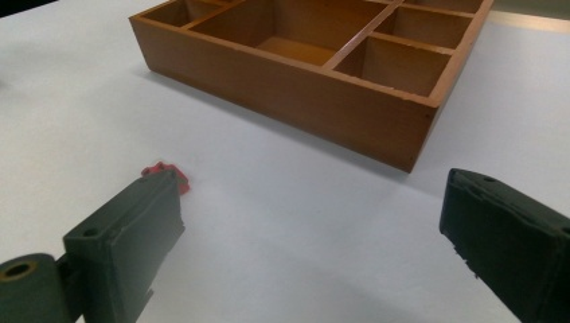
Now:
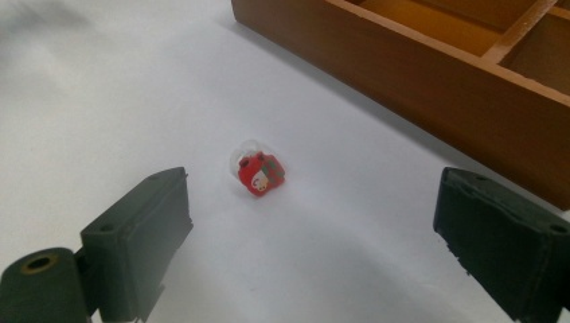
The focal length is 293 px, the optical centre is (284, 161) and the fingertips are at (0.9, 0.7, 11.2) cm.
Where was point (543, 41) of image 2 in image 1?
[373, 55]
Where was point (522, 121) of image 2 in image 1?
[358, 108]
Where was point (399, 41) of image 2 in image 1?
[265, 63]
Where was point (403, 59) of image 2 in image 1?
[273, 77]
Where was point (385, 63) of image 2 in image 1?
[263, 83]
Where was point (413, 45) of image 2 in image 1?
[274, 64]
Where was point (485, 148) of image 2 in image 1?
[349, 137]
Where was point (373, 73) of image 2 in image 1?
[257, 93]
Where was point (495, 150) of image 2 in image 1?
[355, 136]
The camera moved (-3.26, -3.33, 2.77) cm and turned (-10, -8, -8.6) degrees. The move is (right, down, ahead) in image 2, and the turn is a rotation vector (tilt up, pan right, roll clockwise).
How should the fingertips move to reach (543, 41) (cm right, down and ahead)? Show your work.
Same point in image 1: (373, 55)
Lens distortion: small
Corrected for the turn = (373, 55) rotated by (10, 8, 8.6) degrees = (451, 4)
Shift in x = 451 - 543 = -92 px
Pixels from centre = 451 - 284 = 167 px
Depth = (focal length * move right - pixels from centre * move ahead) / shift = (293 * (-3.26) - 167 * 2.77) / (-92) = (-955.18 - 462.59) / (-92) = -1417.77 / (-92) = 15.4 cm
Right of the camera = (x - centre x) * depth / focal length = (543 - 284) * 15.4 / 293 = 13.6 cm
Down from the camera = (y - centre y) * depth / focal length = (41 - 161) * 15.4 / 293 = -6.3 cm
Offset = (right, down, depth) - fingertips = (13.6, -6.3, 15.4) - (0.9, 0.7, 11.2) = (12.7, -7.0, 4.2) cm
Is that point where the fingertips would close? no
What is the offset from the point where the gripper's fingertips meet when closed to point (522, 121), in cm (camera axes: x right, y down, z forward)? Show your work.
Same point in image 1: (358, 108)
Lens distortion: small
Corrected for the turn = (358, 108) rotated by (10, 8, 8.6) degrees = (420, 65)
Shift in x = 420 - 522 = -102 px
Pixels from centre = 420 - 284 = 136 px
Depth = (focal length * move right - pixels from centre * move ahead) / shift = (293 * (-3.26) - 136 * 2.77) / (-102) = (-955.18 - 376.72) / (-102) = -1331.9 / (-102) = 13.1 cm
Right of the camera = (x - centre x) * depth / focal length = (522 - 284) * 13.1 / 293 = 10.6 cm
Down from the camera = (y - centre y) * depth / focal length = (121 - 161) * 13.1 / 293 = -1.8 cm
Offset = (right, down, depth) - fingertips = (10.6, -1.8, 13.1) - (0.9, 0.7, 11.2) = (9.7, -2.5, 1.9) cm
Is that point where the fingertips would close? no
